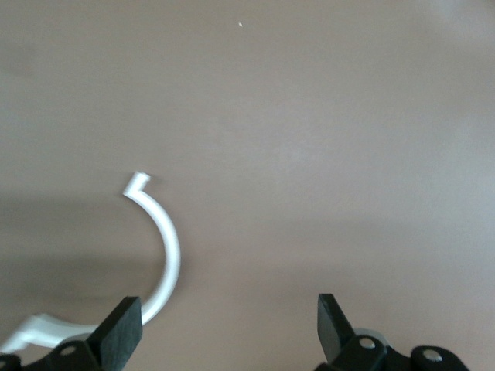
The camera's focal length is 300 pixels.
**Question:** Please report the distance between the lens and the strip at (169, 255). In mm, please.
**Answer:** Roughly 305 mm.

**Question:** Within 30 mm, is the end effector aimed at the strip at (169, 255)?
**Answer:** No.

